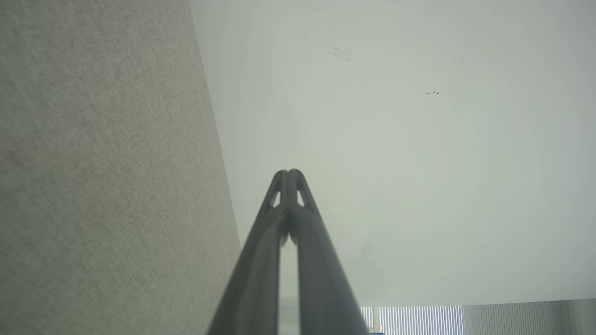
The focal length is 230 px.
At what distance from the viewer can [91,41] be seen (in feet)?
0.464

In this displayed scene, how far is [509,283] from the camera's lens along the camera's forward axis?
30.43 inches

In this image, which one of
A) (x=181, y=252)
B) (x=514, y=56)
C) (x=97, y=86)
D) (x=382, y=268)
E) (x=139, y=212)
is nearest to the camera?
(x=97, y=86)

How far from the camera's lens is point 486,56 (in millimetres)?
493

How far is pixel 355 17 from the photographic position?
0.480 m

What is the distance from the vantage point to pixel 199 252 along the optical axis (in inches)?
11.86

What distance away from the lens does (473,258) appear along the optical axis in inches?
28.95

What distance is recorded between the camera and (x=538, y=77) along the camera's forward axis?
1.635ft

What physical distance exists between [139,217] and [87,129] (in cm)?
8.3

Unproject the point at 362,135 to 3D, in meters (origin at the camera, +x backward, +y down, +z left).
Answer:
(-0.585, -0.067, -0.172)

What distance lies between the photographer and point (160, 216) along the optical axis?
0.717 ft

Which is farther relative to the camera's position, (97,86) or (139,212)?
(139,212)

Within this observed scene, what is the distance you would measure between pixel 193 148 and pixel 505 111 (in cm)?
69.8

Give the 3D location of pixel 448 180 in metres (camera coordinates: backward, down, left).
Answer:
(-0.626, 0.055, -0.425)

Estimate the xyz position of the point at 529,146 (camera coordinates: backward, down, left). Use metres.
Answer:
(-0.565, -0.039, -0.610)

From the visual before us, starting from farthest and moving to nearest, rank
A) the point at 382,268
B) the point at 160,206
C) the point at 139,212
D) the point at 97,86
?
the point at 382,268, the point at 160,206, the point at 139,212, the point at 97,86

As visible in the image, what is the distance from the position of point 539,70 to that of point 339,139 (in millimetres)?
490

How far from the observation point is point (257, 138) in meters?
0.604

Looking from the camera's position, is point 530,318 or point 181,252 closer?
point 181,252

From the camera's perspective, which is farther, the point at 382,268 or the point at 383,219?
the point at 382,268

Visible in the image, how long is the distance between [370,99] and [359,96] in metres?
0.029

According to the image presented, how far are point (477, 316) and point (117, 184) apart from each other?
125.8 cm

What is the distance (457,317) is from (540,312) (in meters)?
0.332
